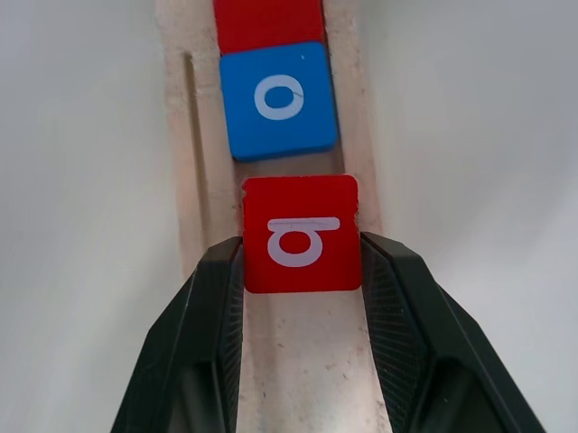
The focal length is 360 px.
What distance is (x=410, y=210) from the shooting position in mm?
110

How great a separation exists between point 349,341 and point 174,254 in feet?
0.20

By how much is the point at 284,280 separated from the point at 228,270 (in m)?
0.02

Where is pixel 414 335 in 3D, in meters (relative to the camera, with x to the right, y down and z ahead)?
(0.023, 0.021, 0.061)

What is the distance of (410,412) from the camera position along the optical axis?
0.06 metres

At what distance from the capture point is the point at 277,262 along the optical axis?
94 mm

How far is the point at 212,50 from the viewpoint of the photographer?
4.25 inches

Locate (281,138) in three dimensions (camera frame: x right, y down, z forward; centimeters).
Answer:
(-0.1, -2.2, 10.1)

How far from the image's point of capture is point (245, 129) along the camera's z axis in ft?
0.33

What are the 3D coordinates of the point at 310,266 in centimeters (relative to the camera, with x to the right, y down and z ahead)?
(0.7, 1.3, 9.4)

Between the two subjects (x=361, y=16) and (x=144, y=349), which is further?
(x=361, y=16)

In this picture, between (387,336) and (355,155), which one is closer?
(387,336)

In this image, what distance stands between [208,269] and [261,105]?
2.00 inches

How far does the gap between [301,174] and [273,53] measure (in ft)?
0.12

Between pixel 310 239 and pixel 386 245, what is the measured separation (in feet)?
0.07

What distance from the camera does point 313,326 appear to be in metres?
0.11

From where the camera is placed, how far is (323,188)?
9.4 centimetres

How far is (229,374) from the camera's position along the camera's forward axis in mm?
67

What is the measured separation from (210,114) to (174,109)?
0.01 metres

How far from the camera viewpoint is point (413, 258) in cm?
7.5

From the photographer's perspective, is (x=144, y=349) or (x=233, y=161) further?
(x=233, y=161)
